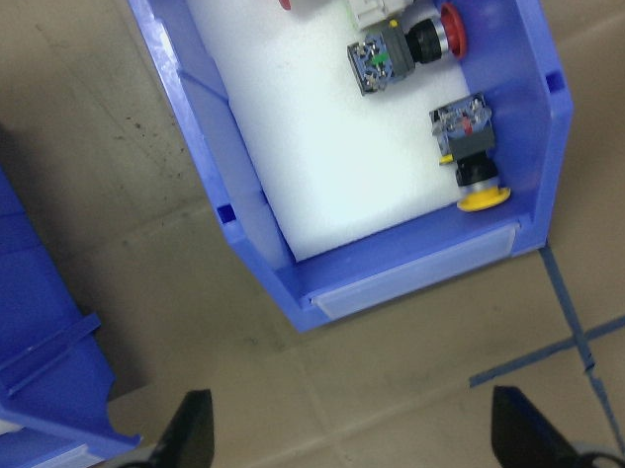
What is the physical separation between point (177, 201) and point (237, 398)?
0.616 ft

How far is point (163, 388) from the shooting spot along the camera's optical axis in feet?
1.392

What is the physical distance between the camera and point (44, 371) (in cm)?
32.3

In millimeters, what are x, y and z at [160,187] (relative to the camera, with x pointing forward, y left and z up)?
(398, 131, 41)

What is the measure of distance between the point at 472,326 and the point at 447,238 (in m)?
0.116

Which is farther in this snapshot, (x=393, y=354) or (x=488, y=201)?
(x=393, y=354)

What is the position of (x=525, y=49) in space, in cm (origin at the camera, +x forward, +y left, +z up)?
(24.7, -11.6, 10.1)

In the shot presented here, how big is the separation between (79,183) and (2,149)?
72mm

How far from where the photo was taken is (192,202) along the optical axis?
0.399 m

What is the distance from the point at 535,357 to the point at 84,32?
1.569ft

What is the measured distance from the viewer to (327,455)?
1.401 ft

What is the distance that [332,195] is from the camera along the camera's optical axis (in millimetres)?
373

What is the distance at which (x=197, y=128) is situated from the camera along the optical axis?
25.6 cm

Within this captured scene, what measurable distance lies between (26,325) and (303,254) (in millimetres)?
211

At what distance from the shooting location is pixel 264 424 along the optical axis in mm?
425

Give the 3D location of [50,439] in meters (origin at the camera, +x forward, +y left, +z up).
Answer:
(0.346, 0.198, -0.156)

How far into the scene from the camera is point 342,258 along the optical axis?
36.4cm

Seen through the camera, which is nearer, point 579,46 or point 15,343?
point 15,343

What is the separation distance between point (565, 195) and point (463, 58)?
0.146 m

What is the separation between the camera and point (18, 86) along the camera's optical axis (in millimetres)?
391
